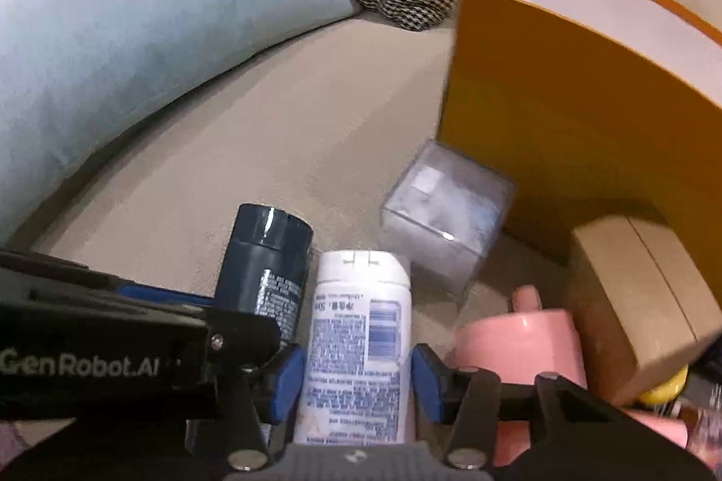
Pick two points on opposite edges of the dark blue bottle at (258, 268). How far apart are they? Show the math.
True size ≈ 3.5 cm
Edges: (223, 260), (306, 281)
Size in the image = sqrt((306 - 223)^2 + (281 - 260)^2) = 86 px
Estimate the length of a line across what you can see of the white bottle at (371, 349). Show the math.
True size ≈ 3.6 cm
Edges: (308, 345), (410, 352)
Size in the image = sqrt((410 - 308)^2 + (352 - 345)^2) = 102 px
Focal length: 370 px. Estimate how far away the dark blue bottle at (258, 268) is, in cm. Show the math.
Distance = focal length * true size / size in the image = 370 * 3.5 / 86 = 15.1 cm
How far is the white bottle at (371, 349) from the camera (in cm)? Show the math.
Distance = focal length * true size / size in the image = 370 * 3.6 / 102 = 13.1 cm
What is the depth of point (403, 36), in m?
0.28
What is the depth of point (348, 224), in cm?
18.4
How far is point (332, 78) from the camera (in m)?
0.25
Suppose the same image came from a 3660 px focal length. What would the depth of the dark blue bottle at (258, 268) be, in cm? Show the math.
Distance = focal length * true size / size in the image = 3660 * 3.5 / 86 = 149.0 cm
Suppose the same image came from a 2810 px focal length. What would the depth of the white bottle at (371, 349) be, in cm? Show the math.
Distance = focal length * true size / size in the image = 2810 * 3.6 / 102 = 99.2 cm
